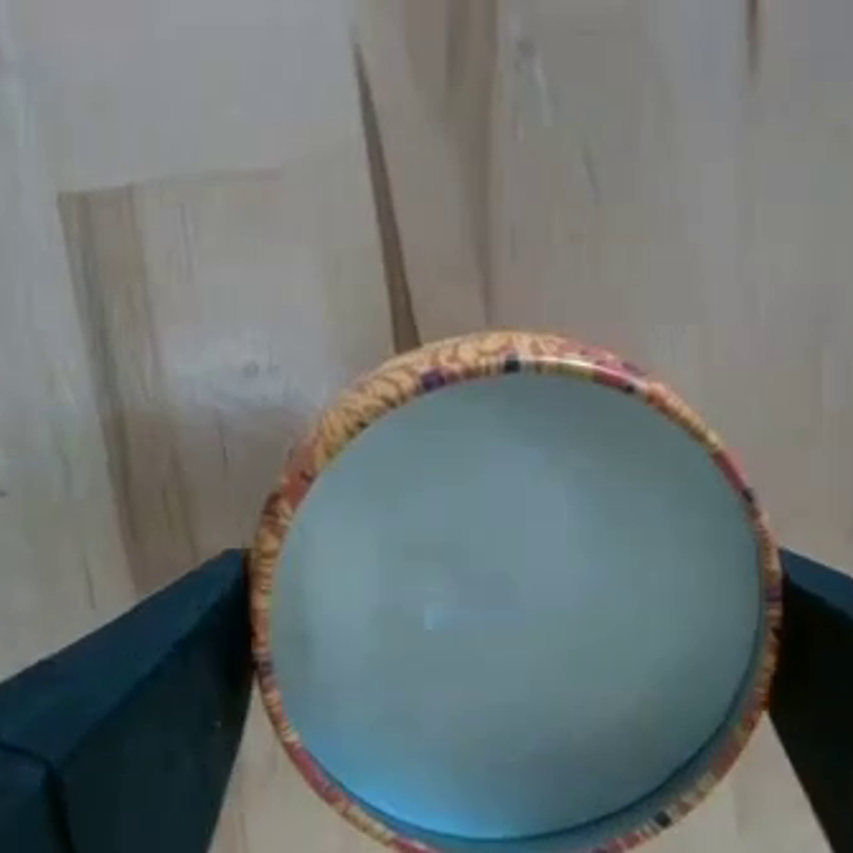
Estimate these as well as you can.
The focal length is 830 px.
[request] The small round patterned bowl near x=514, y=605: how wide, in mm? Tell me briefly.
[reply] That'd be about 61 mm.
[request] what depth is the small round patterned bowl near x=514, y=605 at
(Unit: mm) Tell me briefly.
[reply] About 97 mm.
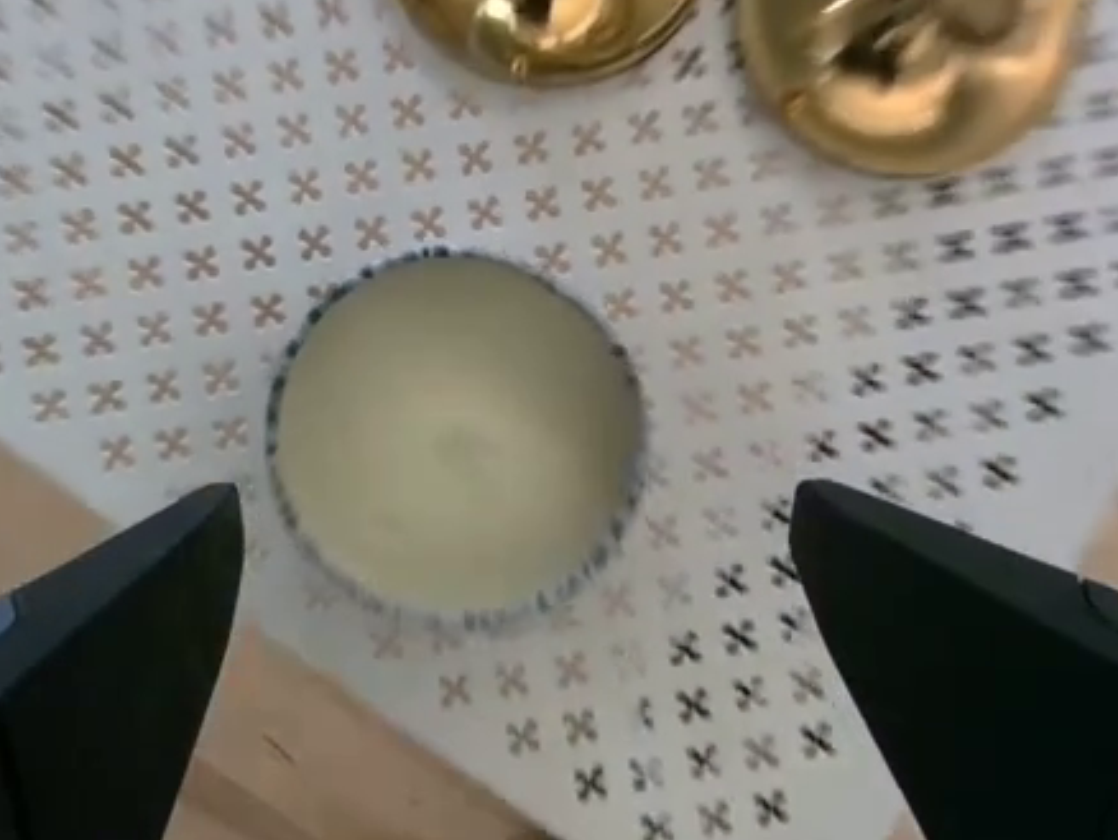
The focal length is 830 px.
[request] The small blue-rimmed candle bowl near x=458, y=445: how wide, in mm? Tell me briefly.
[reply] That'd be about 58 mm.
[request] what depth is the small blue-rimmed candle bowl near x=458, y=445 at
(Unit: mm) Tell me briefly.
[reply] About 135 mm.
